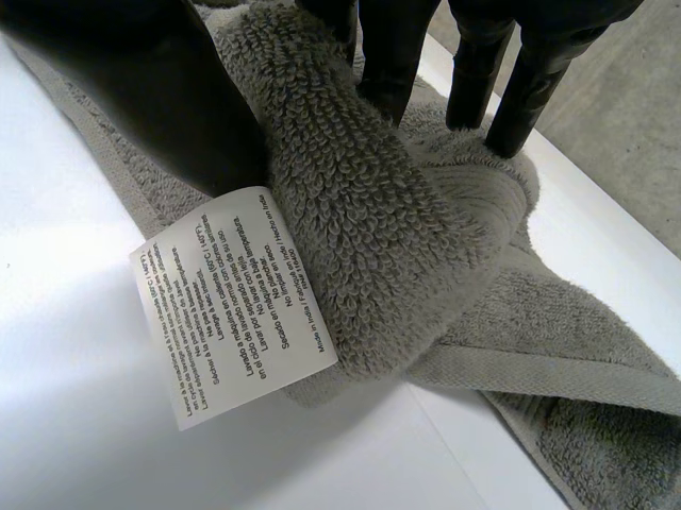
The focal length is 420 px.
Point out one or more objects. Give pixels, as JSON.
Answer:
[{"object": "white care label", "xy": [241, 303]}]

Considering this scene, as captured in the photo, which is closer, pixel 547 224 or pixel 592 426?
pixel 592 426

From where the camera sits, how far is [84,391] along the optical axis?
4.92 inches

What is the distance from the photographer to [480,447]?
0.535 feet

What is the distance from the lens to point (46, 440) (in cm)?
11.5

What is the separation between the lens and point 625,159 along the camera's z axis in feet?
1.832

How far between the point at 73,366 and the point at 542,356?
16.9cm

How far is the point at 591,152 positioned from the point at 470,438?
0.564 m

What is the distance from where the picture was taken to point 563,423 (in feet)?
0.597

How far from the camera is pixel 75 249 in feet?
0.493

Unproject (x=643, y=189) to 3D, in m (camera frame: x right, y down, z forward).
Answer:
(0.404, -0.082, 0.548)

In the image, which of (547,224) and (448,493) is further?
(547,224)

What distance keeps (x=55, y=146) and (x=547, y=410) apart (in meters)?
0.240

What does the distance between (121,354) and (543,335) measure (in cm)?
16.9

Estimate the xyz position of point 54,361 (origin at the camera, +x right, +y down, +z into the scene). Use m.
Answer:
(-0.086, 0.034, 0.127)

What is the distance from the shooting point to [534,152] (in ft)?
1.846

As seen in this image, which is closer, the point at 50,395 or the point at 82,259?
the point at 50,395

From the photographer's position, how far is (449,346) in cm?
17.5
